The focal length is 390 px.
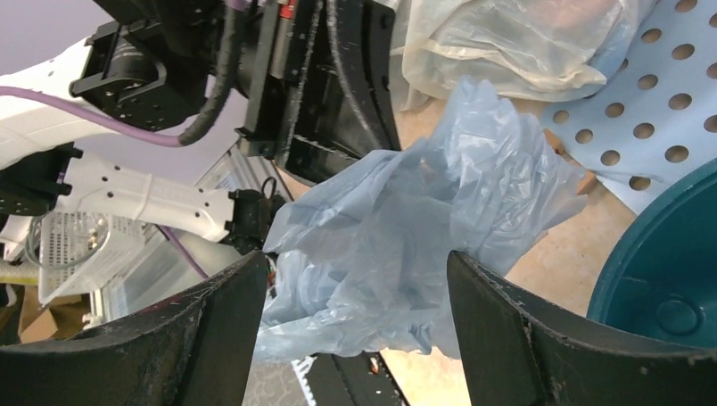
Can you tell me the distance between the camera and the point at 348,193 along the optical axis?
14.6cm

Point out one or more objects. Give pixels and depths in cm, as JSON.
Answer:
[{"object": "bag", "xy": [407, 247], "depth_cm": 16.0}]

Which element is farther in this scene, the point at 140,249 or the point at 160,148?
the point at 140,249

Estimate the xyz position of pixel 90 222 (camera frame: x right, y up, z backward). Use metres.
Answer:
(-0.701, -0.052, -1.015)

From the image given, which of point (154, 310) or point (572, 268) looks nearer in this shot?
point (154, 310)

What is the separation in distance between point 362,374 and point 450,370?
0.12 metres

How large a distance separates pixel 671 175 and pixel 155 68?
0.49 metres

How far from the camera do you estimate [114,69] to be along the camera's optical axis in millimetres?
266

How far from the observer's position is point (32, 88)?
0.31 meters

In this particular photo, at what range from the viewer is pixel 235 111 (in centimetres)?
80.9

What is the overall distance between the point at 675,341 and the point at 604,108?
0.871ft

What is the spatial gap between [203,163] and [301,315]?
704mm

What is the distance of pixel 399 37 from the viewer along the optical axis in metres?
0.50

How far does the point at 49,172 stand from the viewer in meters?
0.43

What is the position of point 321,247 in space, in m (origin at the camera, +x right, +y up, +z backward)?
(-0.015, -0.018, -0.154)

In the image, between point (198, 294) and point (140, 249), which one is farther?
point (140, 249)

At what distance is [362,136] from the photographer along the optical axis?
0.20 m

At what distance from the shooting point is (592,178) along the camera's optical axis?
1.411 feet
